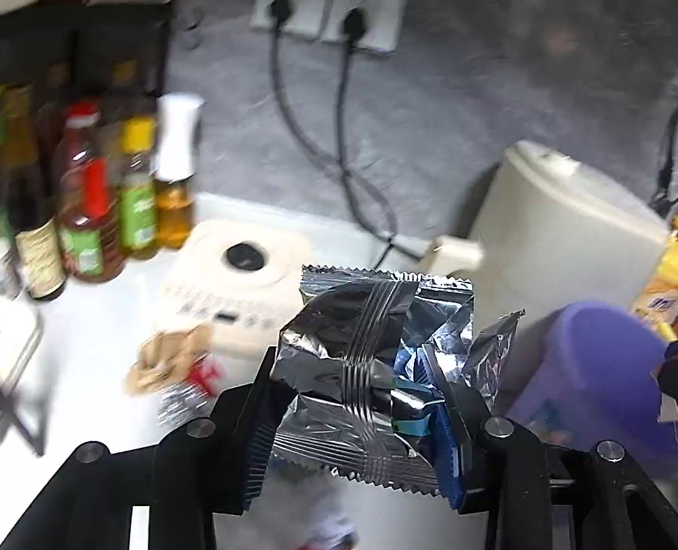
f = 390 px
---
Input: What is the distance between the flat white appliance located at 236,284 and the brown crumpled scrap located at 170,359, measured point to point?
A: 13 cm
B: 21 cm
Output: A
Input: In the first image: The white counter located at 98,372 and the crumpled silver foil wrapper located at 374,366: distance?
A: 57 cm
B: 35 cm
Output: B
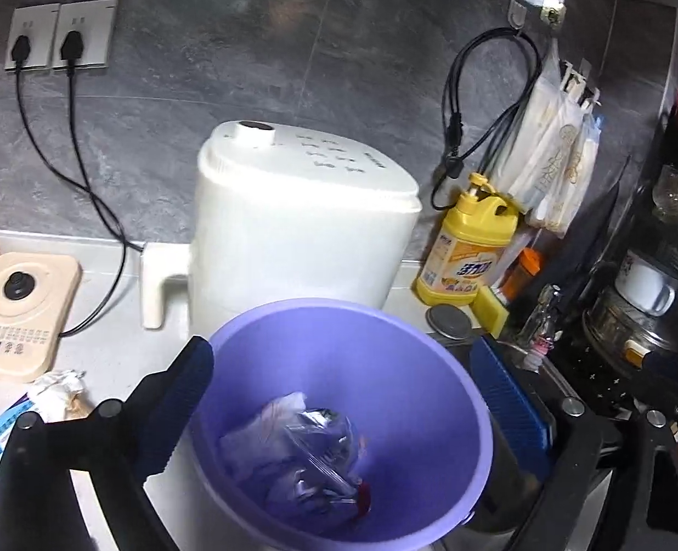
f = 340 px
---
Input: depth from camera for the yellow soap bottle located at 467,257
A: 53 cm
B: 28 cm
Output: A
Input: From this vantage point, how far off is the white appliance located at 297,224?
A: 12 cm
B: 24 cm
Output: B
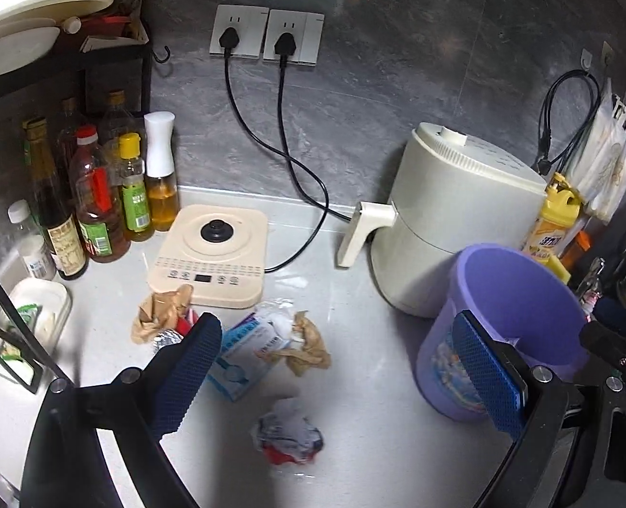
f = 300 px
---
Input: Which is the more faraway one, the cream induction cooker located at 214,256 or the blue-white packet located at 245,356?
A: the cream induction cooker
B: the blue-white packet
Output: A
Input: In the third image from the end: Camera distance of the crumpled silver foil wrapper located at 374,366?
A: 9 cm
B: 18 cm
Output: A
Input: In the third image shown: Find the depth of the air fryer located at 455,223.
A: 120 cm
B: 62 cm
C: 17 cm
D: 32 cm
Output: D
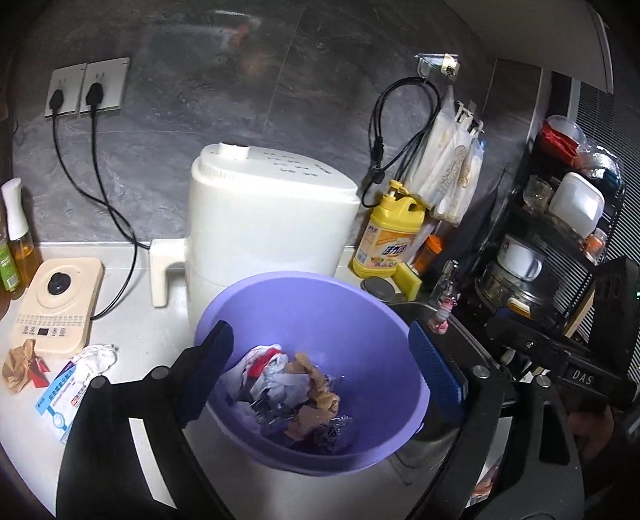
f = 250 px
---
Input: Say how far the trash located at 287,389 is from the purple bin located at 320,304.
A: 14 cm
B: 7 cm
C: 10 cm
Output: C
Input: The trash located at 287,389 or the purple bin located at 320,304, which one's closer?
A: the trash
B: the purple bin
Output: A
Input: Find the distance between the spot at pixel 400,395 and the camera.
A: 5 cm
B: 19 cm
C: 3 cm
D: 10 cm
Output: B
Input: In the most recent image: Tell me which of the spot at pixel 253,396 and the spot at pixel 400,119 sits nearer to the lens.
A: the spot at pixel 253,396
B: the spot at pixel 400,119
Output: A
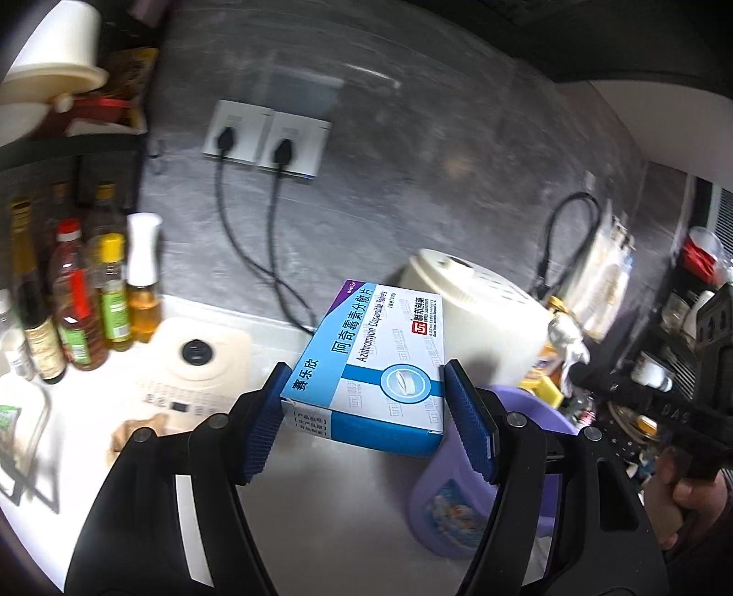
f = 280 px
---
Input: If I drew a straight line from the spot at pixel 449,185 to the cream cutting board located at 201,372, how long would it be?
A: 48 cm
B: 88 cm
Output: A
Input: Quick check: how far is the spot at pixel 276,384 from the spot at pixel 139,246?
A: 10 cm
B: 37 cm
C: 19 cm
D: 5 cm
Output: B
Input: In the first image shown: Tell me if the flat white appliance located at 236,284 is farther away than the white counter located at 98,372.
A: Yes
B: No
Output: A
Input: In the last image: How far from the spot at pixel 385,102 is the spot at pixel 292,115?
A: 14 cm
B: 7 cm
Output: A
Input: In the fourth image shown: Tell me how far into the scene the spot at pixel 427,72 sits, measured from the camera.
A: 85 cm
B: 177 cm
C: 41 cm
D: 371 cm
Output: C
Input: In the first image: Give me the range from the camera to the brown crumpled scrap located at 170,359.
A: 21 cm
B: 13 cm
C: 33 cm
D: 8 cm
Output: C
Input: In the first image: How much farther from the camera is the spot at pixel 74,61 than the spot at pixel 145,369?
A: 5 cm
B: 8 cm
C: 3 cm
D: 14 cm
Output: B
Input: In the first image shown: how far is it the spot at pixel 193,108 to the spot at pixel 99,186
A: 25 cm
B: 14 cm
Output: B
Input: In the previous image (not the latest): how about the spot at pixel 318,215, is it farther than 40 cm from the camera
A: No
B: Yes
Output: A
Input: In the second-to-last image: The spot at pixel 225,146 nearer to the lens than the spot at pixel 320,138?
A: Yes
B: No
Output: A
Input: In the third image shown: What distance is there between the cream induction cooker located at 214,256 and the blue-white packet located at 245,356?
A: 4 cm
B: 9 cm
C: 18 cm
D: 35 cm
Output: C
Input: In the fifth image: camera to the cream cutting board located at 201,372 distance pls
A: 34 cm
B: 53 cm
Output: A
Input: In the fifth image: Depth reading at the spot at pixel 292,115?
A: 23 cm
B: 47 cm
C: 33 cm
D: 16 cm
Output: C
